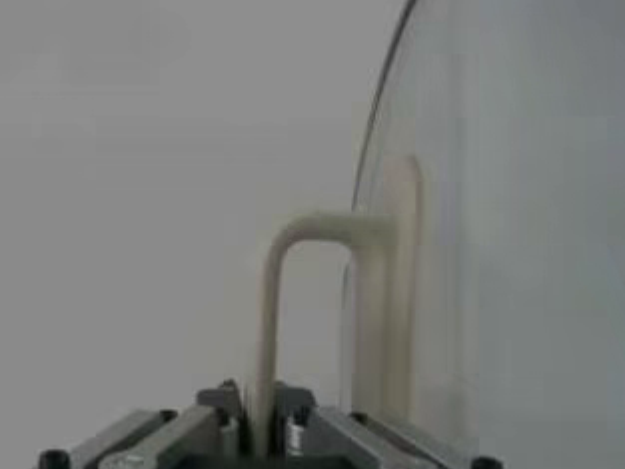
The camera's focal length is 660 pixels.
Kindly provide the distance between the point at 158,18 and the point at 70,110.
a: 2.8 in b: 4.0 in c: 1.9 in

b

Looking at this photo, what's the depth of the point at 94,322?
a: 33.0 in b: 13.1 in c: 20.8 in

c

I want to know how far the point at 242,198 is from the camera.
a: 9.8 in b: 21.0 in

b

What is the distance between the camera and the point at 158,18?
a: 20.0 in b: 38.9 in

a

